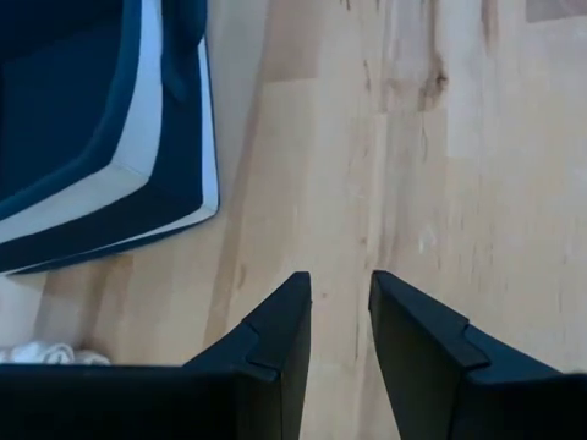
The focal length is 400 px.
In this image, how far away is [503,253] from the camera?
21.9 cm

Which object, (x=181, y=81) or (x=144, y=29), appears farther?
(x=181, y=81)

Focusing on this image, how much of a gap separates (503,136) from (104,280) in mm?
296

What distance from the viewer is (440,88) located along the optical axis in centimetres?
25.4

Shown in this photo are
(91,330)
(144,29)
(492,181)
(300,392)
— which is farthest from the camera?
(91,330)

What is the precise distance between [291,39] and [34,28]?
262mm

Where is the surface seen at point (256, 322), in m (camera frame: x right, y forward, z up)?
(-0.007, 0.074, -0.019)

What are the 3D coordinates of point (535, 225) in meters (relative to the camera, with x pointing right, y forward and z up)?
(0.133, 0.217, -0.003)

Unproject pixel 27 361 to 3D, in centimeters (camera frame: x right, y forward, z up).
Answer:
(-19.5, 28.5, -10.3)

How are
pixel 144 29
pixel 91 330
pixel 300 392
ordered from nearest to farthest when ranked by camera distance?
pixel 300 392 < pixel 144 29 < pixel 91 330

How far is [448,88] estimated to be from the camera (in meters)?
0.25

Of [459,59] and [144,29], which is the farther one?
[459,59]

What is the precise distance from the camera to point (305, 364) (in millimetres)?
89

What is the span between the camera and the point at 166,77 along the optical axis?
20.6 centimetres

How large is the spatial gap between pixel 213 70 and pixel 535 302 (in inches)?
10.92

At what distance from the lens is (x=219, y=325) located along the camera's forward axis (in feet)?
0.87

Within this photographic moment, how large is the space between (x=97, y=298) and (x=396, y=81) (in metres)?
0.27

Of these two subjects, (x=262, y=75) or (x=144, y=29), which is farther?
(x=262, y=75)

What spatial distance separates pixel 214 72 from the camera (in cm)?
31.9

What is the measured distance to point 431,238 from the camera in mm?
233

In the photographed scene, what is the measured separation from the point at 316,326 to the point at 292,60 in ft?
0.64

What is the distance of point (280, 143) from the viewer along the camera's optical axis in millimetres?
283

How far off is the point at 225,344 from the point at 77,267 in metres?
0.30
